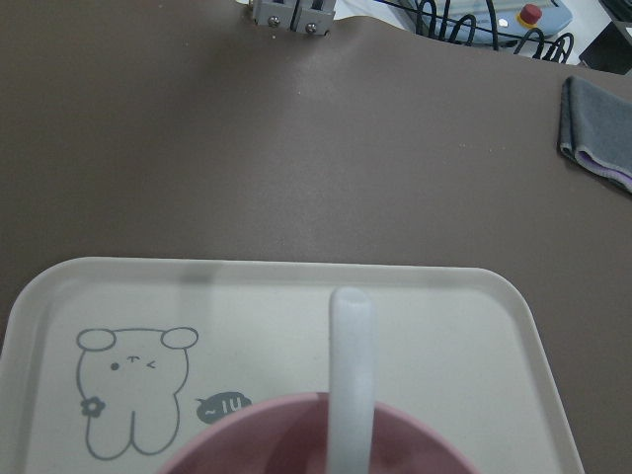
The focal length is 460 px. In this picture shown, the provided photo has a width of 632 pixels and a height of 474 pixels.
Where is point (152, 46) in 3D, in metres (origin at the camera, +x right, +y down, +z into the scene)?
(-0.125, -0.147, 0.349)

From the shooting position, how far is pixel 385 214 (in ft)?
1.094

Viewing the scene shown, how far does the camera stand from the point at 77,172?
0.924ft

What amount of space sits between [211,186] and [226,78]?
0.103 metres

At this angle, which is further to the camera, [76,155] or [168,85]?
[168,85]

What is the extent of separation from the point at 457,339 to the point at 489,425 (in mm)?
54

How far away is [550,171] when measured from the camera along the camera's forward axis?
16.16 inches

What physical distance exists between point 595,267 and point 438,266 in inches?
5.70

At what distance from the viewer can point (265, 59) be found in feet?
1.235

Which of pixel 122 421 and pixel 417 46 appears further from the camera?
pixel 417 46

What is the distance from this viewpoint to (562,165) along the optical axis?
41.9 cm

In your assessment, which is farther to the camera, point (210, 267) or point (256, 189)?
point (256, 189)

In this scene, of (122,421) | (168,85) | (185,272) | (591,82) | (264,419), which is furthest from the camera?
(591,82)

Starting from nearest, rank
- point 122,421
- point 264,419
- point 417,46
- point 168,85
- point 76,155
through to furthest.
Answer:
1. point 264,419
2. point 122,421
3. point 76,155
4. point 168,85
5. point 417,46

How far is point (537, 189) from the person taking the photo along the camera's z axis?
39.4 centimetres

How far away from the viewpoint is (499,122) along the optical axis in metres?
0.424

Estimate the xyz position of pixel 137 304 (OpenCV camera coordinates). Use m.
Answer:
(-0.098, 0.036, 0.253)

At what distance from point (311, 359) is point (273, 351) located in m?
0.023

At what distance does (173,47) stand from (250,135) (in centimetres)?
9.8

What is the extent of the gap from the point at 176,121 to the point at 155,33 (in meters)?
0.090

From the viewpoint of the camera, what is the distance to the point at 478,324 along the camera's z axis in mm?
309

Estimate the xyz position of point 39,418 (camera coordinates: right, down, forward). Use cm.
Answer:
(-13.0, 8.4, 21.5)

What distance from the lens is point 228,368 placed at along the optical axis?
0.250 metres
